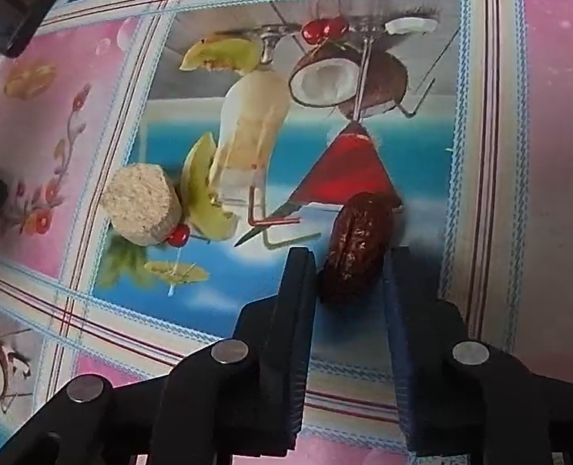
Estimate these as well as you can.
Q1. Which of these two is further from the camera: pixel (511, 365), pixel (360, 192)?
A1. pixel (360, 192)

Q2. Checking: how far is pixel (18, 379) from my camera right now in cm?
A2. about 17.9 cm

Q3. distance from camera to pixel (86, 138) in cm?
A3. about 19.6 cm

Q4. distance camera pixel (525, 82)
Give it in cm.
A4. about 12.7 cm

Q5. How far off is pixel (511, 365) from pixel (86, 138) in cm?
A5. about 18.8 cm

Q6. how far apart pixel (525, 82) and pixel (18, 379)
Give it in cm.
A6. about 22.9 cm

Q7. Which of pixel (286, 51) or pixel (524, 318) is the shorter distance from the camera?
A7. pixel (524, 318)

